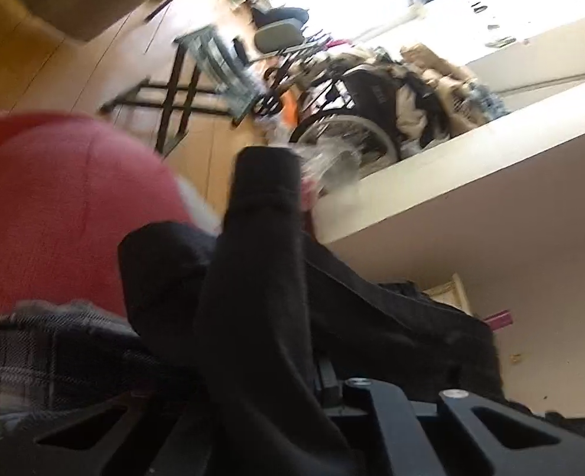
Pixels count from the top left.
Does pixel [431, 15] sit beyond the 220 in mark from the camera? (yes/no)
no
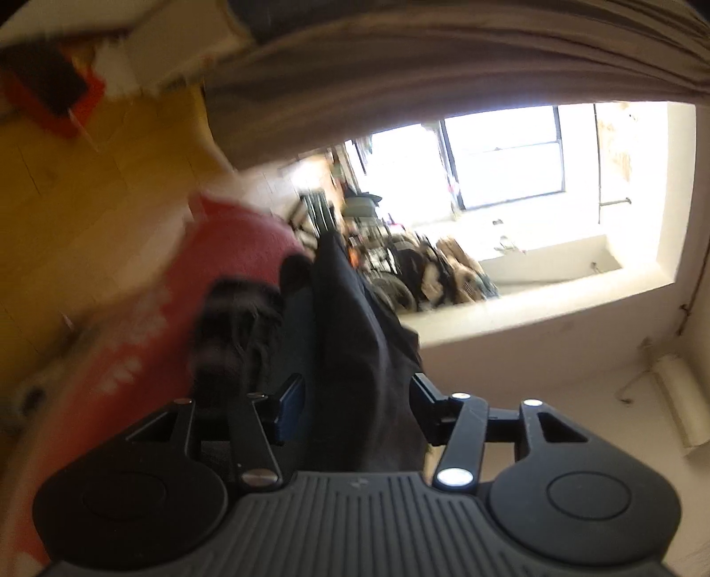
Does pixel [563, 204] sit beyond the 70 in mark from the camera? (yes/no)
yes
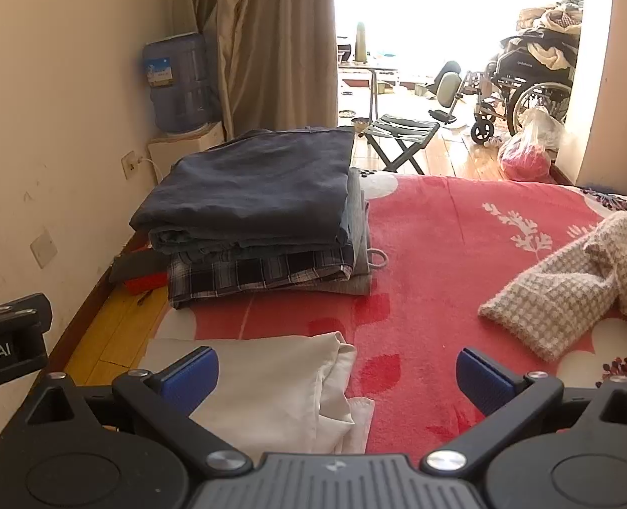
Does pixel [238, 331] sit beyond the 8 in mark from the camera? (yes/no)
yes
